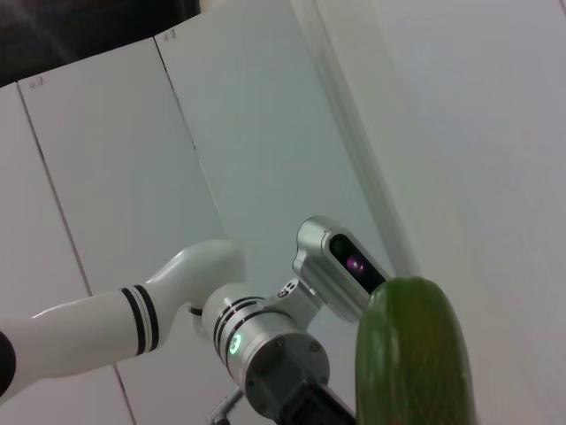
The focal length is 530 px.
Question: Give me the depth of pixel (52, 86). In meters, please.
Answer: approximately 1.39 metres

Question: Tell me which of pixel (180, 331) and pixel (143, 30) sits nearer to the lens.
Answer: pixel (180, 331)

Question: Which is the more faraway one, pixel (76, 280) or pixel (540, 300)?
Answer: pixel (76, 280)

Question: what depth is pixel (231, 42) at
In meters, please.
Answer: approximately 1.36 metres

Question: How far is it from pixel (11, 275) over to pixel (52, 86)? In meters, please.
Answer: approximately 0.49 metres

